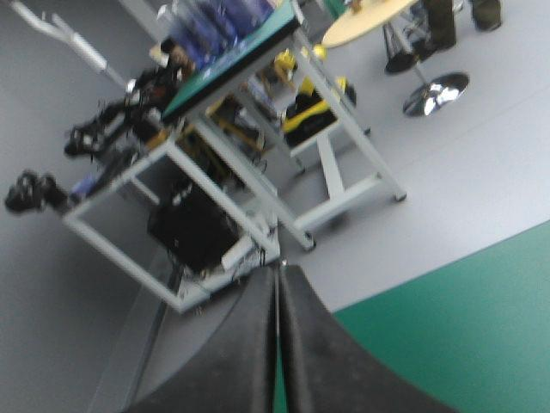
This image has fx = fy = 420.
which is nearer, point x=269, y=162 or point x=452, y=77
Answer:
Point x=452, y=77.
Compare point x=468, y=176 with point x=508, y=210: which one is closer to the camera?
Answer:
Point x=508, y=210.
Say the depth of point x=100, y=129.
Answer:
206 centimetres.
